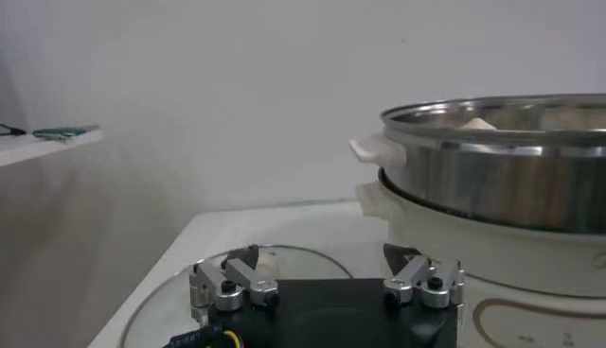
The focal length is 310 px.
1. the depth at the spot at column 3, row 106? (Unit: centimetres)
65.2 cm from the camera.
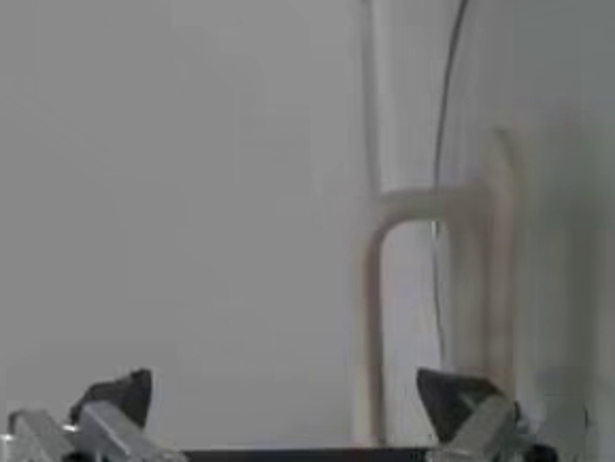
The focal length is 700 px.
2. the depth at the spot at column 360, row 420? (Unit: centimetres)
57.0 cm from the camera.
